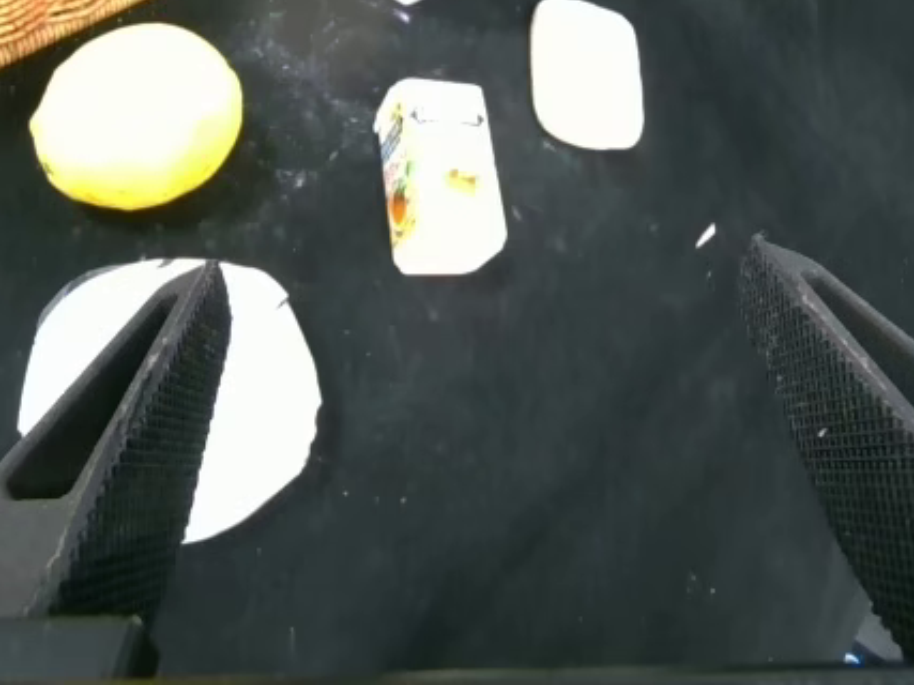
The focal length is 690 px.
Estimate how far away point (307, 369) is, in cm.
27.8
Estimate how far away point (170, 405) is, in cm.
8.9
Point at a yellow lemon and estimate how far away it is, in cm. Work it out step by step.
Pixel: (138, 114)
Edges: (44, 164), (230, 71)
Span in the image = √((230 - 44)² + (164 - 71)²) = 208 px
Actual span ≈ 7.6 cm
Distance = focal length · actual span / span in the image = 690 · 7.6 / 208 = 25.2 cm
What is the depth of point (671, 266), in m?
0.38
